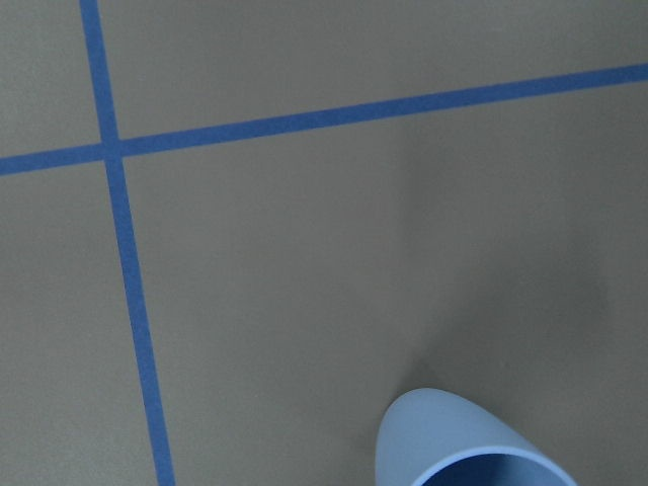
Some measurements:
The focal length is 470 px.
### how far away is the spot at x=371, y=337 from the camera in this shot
Approximately 277 millimeters.

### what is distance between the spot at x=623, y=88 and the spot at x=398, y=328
Approximately 194 millimeters.

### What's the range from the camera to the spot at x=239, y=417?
Approximately 276 millimeters.

